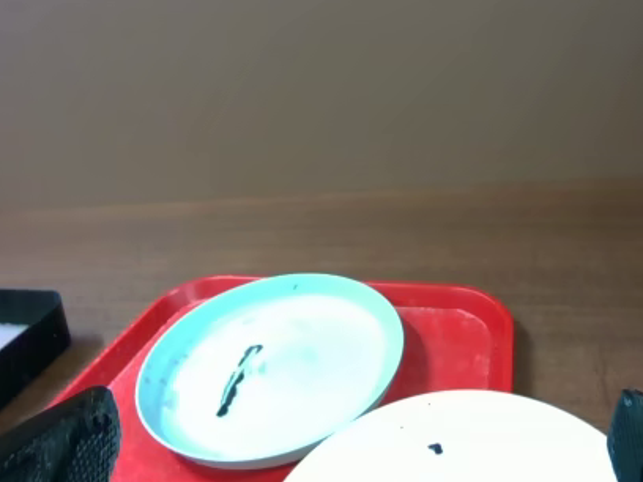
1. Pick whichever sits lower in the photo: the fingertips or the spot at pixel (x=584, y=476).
the spot at pixel (x=584, y=476)
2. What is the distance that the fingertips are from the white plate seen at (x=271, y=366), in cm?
29.6cm
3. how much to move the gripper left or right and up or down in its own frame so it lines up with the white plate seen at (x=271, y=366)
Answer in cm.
6.9cm left, 17.9cm down
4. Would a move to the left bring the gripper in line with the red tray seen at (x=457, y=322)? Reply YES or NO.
NO
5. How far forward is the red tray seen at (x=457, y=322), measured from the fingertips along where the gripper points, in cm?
25.9cm
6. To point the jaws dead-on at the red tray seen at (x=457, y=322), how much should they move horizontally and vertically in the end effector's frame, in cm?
7.1cm right, 16.2cm down
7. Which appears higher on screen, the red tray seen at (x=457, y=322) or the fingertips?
the red tray seen at (x=457, y=322)
